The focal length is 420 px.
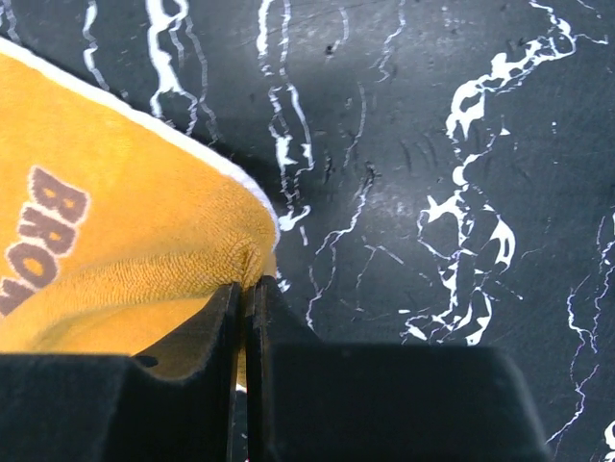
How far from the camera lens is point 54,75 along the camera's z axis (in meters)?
0.206

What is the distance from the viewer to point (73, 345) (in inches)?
8.88

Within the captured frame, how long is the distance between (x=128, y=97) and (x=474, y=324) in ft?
0.758

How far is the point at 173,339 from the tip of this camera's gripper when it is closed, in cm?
6.3

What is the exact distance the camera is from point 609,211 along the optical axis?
225mm

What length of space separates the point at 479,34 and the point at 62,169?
8.85 inches

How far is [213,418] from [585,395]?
0.898ft

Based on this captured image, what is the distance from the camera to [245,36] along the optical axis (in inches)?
7.89

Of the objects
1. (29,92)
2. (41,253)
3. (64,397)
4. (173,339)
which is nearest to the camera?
(64,397)

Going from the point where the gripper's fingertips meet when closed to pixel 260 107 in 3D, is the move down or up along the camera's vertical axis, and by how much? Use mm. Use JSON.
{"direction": "up", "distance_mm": 82}

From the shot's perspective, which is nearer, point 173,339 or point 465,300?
point 173,339

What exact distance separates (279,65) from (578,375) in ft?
0.811

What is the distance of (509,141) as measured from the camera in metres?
0.214

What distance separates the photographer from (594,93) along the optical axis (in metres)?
0.206

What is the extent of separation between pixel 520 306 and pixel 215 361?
0.217 meters

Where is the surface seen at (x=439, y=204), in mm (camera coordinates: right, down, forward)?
(69, -14, 226)

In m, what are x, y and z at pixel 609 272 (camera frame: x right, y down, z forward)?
(0.161, 0.023, 0.236)

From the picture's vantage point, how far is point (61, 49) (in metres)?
0.204

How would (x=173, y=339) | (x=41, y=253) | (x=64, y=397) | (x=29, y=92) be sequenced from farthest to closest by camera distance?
(x=41, y=253), (x=29, y=92), (x=173, y=339), (x=64, y=397)

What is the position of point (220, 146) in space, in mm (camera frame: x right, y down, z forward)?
(-47, -45, 219)

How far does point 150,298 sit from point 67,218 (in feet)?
0.294

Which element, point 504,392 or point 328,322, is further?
point 328,322

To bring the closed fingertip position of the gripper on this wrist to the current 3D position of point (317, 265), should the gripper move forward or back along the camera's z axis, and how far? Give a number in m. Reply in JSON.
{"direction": "forward", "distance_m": 0.093}

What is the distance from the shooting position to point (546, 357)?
25.6 cm

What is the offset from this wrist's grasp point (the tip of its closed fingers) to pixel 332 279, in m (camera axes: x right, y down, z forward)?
(0.036, 0.009, 0.096)

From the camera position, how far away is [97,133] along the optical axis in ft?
0.707

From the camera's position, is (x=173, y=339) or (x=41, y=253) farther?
(x=41, y=253)
